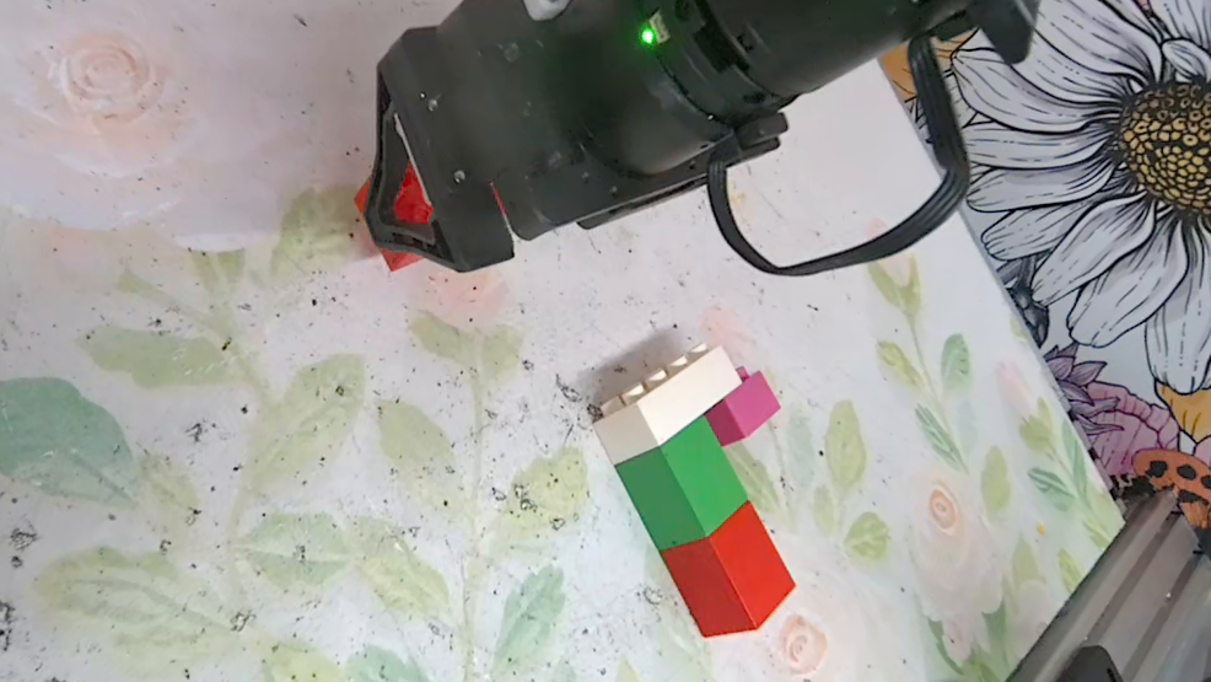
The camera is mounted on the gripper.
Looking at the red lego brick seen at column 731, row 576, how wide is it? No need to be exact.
0.04 m
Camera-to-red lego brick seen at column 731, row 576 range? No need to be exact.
0.33 m
